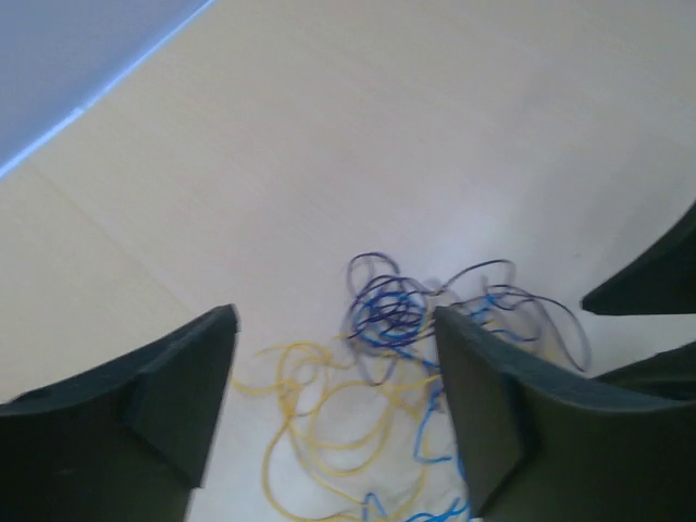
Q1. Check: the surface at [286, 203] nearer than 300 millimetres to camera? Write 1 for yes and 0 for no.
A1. 0

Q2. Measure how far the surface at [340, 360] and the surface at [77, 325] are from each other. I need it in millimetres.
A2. Roughly 223 millimetres.

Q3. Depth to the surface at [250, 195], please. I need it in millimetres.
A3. It's 383 millimetres away.

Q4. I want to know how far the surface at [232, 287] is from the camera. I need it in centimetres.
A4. Its depth is about 35.8 centimetres.

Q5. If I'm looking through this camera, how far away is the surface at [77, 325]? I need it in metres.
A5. Estimated at 0.353 metres.

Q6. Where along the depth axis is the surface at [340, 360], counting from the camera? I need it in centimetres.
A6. Approximately 33.7 centimetres.

